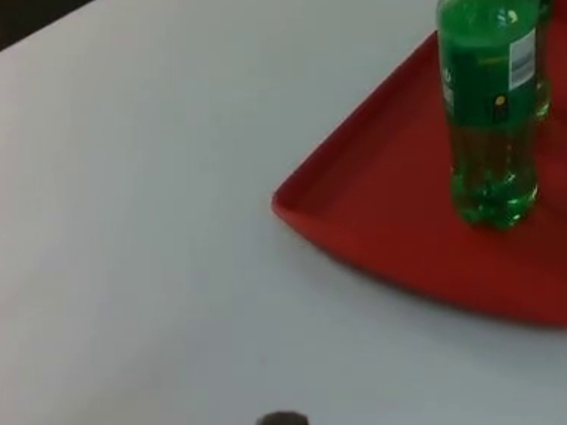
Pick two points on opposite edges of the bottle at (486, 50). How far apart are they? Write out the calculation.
Actual size ≈ 5.7 cm
Opposite edges: (440, 50), (534, 50)
Size in the image = 534 - 440 = 94 px
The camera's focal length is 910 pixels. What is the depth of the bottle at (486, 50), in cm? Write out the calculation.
Distance from the camera = focal length * actual size / size in the image = 910 * 5.7 / 94 = 55.2 cm
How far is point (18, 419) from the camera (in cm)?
58.6
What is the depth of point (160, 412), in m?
0.574
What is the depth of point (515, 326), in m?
0.586
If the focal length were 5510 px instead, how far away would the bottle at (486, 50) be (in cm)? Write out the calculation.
Distance from the camera = focal length * actual size / size in the image = 5510 * 5.7 / 94 = 334.1 cm
